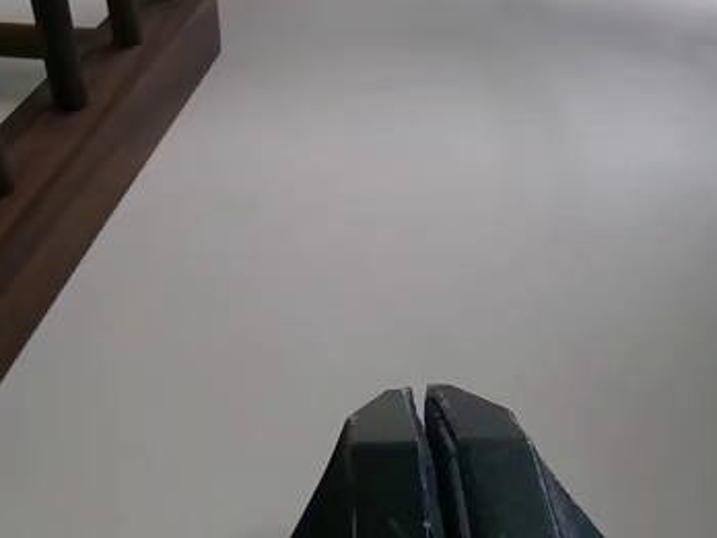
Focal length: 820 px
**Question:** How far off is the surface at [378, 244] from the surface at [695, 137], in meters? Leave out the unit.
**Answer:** 0.106

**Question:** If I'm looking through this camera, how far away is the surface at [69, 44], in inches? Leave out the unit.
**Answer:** 7.3

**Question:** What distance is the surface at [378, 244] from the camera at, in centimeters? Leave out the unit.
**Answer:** 19.0

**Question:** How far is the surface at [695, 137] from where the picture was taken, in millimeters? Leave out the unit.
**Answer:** 235

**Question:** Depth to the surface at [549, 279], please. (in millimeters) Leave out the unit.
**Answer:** 180

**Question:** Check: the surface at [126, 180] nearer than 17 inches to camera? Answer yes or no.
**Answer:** yes

